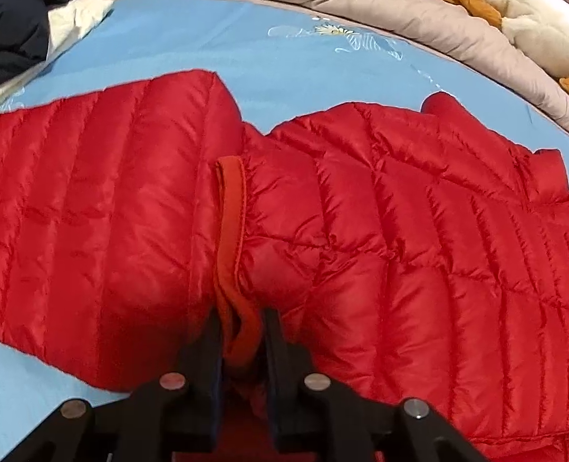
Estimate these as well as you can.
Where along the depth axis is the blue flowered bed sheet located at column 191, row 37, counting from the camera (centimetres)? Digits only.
31.5
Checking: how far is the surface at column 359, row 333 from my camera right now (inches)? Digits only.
5.2
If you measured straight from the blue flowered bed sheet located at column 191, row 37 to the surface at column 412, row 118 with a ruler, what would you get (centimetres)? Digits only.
26.3
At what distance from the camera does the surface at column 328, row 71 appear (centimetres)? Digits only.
30.4
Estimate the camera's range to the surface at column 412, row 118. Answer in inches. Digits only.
8.6
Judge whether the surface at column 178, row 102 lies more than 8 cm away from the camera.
Yes
